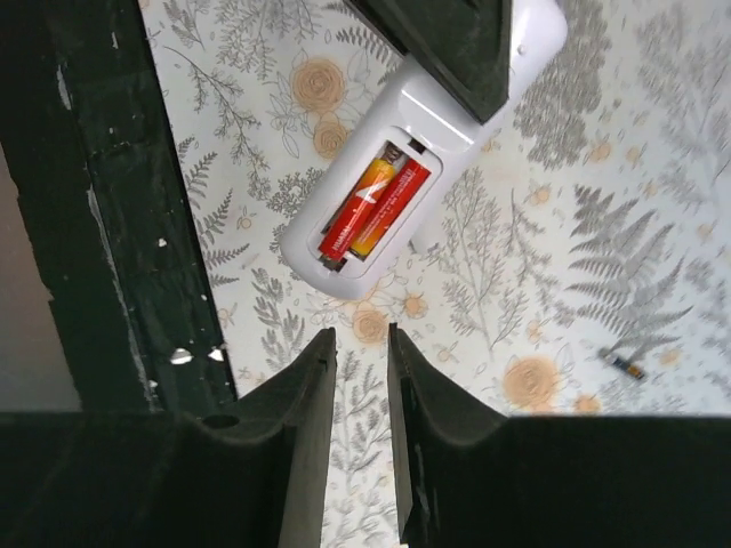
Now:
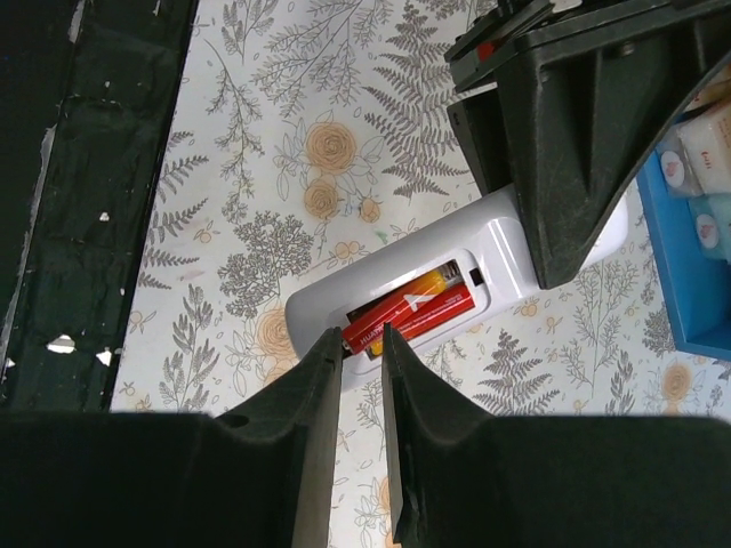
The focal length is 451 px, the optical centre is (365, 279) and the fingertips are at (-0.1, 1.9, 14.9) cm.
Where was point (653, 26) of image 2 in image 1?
out of view
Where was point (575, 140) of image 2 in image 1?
out of view
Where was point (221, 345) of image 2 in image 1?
[301, 310]
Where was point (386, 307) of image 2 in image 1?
[348, 210]
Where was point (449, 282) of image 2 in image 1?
[397, 163]
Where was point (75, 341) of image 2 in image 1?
[189, 350]
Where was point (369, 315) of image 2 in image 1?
[336, 223]
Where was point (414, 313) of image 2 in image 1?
[375, 205]
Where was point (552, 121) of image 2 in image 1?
out of view
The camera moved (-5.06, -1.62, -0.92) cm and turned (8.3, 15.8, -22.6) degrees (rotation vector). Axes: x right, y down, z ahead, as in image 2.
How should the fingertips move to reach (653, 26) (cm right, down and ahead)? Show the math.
Same point in image 1: out of view, so can't triangulate
Estimated depth ~ 13.1 cm
Right of the camera = (x - centre x) * depth / focal length = (653 - 365) * 13.1 / 451 = 8.4 cm
Down from the camera = (y - centre y) * depth / focal length = (26 - 279) * 13.1 / 451 = -7.3 cm
From the fingertips = (right, down, depth) - fingertips = (8.4, -7.3, 13.1) - (-0.1, 1.9, 14.9) = (8.5, -9.2, -1.8) cm
Is that point where the fingertips would close? no
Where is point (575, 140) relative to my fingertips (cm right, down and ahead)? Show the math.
Same point in image 1: out of view, so can't triangulate
Estimated depth ~ 15.0 cm
Right of the camera = (x - centre x) * depth / focal length = (575 - 365) * 15.0 / 451 = 7.0 cm
Down from the camera = (y - centre y) * depth / focal length = (140 - 279) * 15.0 / 451 = -4.6 cm
From the fingertips = (right, down, depth) - fingertips = (7.0, -4.6, 15.0) - (-0.1, 1.9, 14.9) = (7.1, -6.5, 0.1) cm
Is that point where the fingertips would close? no
